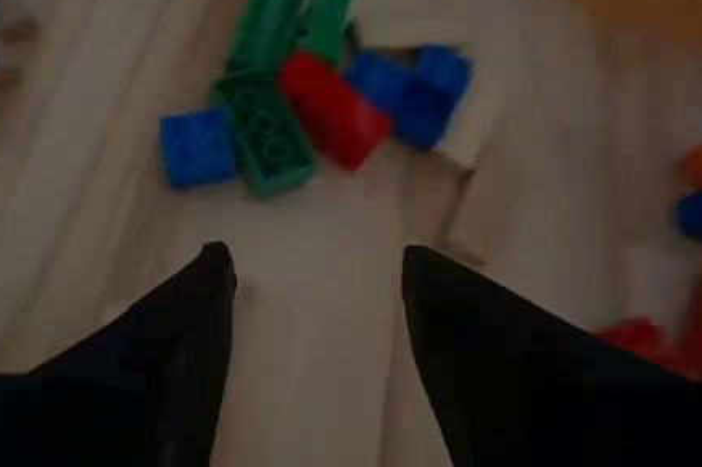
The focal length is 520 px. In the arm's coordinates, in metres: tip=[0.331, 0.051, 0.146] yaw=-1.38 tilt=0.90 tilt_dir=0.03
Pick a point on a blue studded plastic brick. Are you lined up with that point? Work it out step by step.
Blue studded plastic brick: at (197, 144)
Spot straight below the gripper: (235, 386)
Error right in the image ≈ -0.027 m
Error up in the image ≈ 0.106 m
Image right, in the arm's axes = (cos(yaw), sin(yaw)) = (cos(-1.38), sin(-1.38)) = (0.190, -0.982)
Image up, in the arm's axes = (-sin(yaw), cos(yaw)) = (0.982, 0.190)
Move = error right × image right + error up × image up = -0.027 × (0.190, -0.982) + 0.106 × (0.982, 0.190) = (0.099, 0.047) m
New position = tip + move = (0.331, 0.051) + (0.099, 0.047) = (0.430, 0.098) m
Length of the move = √(0.099² + 0.047²) = 0.110 m
Lined up (within 0.02 m)? 0.110 ≥ 0.02, so no
